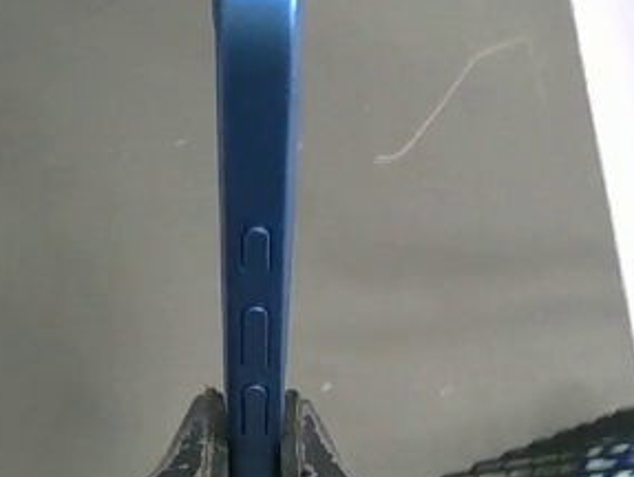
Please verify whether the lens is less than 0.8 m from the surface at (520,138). Yes.
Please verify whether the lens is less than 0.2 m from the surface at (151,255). No.
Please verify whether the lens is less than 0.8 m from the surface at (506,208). Yes.
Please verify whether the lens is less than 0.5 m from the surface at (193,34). Yes.
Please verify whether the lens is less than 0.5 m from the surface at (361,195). Yes.
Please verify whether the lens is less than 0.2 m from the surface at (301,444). Yes.
